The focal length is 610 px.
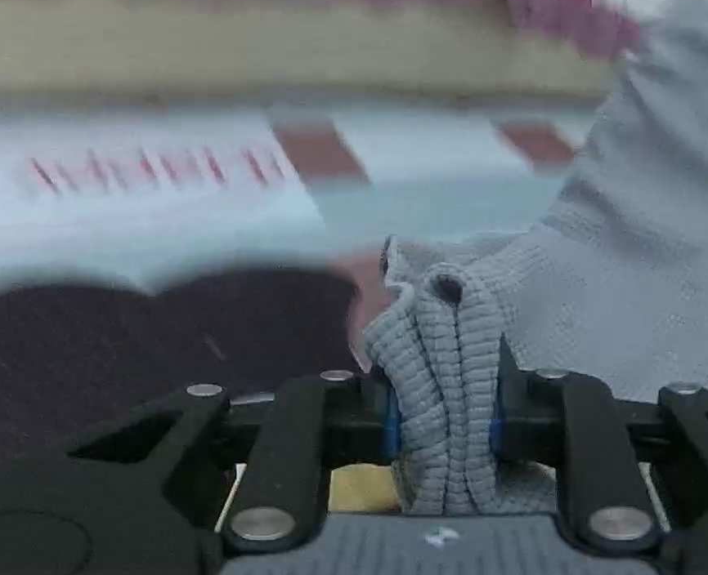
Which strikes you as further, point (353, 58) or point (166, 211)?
point (353, 58)

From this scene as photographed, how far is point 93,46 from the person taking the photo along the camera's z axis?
13.81 inches

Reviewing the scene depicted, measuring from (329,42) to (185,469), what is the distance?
39.2 cm

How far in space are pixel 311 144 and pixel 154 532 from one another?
13.35 inches

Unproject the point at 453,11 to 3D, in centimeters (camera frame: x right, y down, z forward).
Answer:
(7.4, -21.4, 43.6)

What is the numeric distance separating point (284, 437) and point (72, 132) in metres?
0.314

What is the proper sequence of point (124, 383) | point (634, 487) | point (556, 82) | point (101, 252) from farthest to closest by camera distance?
point (556, 82)
point (101, 252)
point (124, 383)
point (634, 487)

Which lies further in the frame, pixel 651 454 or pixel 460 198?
pixel 460 198

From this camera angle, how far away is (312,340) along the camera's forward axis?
0.256 m

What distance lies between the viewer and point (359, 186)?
35.6cm

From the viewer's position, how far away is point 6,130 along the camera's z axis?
319 mm

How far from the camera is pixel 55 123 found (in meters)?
0.336

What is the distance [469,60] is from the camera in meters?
0.477

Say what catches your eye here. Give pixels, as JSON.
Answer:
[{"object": "tan band", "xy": [185, 51]}]

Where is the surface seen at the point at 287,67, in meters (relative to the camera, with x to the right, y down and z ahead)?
(-0.051, -0.156, 0.419)

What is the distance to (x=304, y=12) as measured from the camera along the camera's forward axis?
1.291 ft

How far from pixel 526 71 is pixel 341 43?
18.7 centimetres

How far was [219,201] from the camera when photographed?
0.315 m
